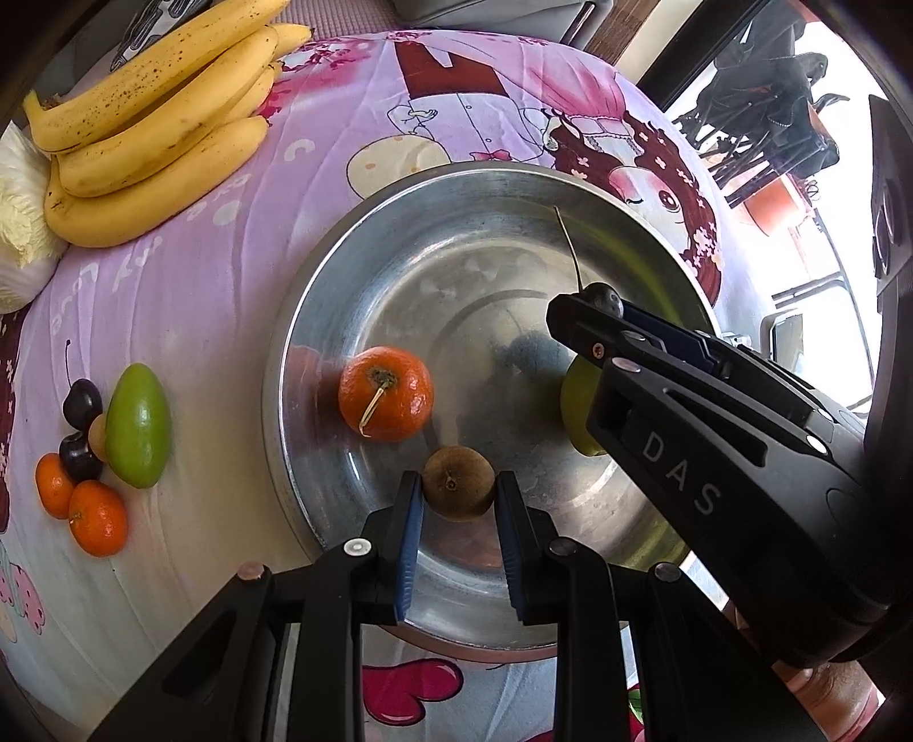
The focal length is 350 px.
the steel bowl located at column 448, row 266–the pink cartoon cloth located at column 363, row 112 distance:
0.140 m
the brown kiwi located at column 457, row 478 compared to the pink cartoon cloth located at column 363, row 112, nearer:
the brown kiwi
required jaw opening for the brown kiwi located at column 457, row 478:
0.024 m
